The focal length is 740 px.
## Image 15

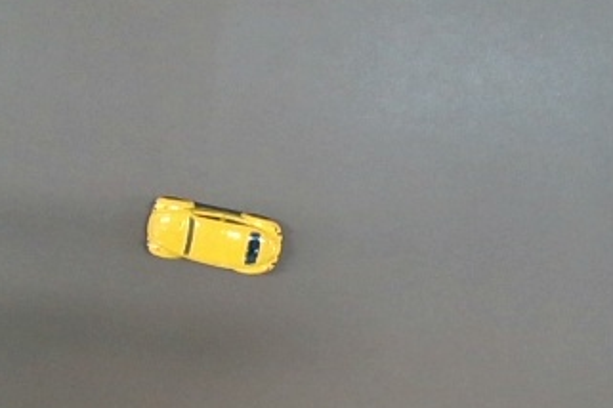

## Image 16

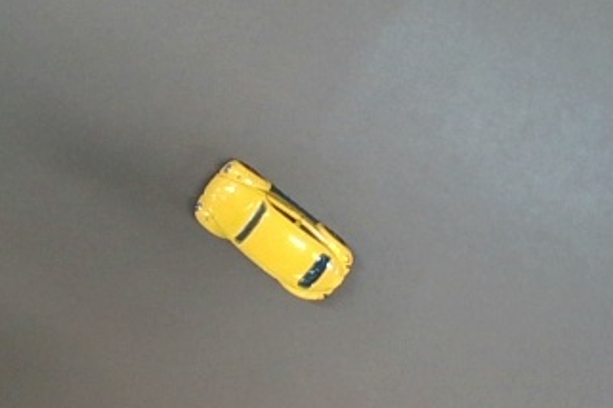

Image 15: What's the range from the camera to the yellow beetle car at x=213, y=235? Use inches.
Approximately 21.9in.
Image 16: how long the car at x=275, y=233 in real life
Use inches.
Approximately 4.0in.
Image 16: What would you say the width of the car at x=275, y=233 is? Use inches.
Approximately 1.7in.
